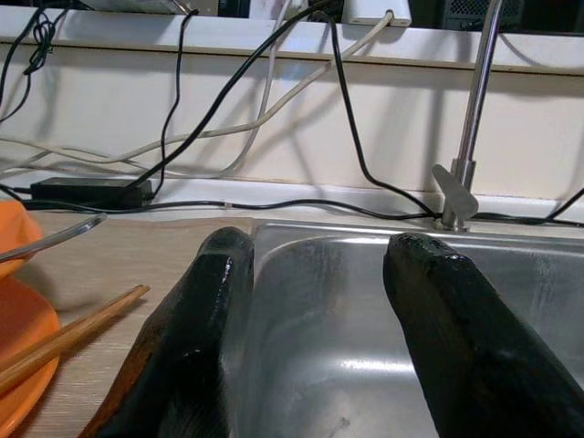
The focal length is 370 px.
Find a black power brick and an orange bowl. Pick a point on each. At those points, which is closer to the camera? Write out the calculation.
Black power brick: at (100, 192), depth ≈ 45.3 cm
Orange bowl: at (19, 228), depth ≈ 20.1 cm
Depths: 20.1 < 45.3
Answer: orange bowl
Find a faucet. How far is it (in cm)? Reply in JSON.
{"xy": [461, 205], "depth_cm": 42.0}
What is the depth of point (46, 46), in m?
0.41
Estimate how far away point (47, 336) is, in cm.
17.0
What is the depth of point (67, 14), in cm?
44.1
